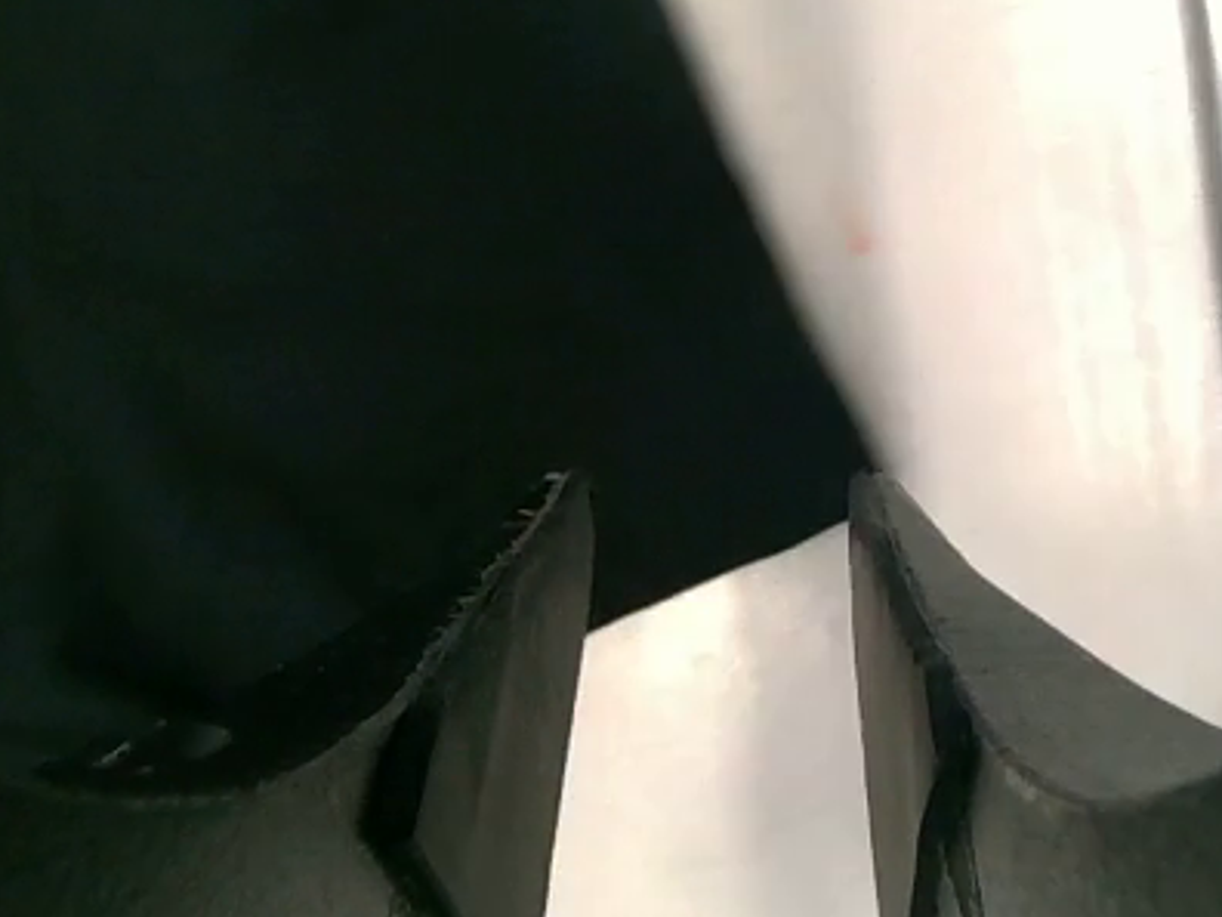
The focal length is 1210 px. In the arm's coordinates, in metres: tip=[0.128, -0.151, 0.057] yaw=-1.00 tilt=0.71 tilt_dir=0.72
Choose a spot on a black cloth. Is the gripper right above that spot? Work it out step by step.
Black cloth: at (260, 189)
Going straight down, the gripper lands at: (773, 403)
Offset right in the image ≈ -0.084 m
Offset up in the image ≈ 0.034 m
Image right, in the arm's axes = (cos(yaw), sin(yaw)) = (cos(-1.00), sin(-1.00)) = (0.540, -0.841)
Image up, in the arm's axes = (-sin(yaw), cos(yaw)) = (0.841, 0.540)
Move = offset right × image right + offset up × image up = -0.084 × (0.540, -0.841) + 0.034 × (0.841, 0.540) = (-0.017, 0.089) m
Goal = tip + move = (0.128, -0.151) + (-0.017, 0.089) = (0.111, -0.062) m
Distance to move = √((-0.017)² + 0.089²) = 0.091 m
Lined up (within 0.02 m)? 0.091 ≥ 0.02, so no
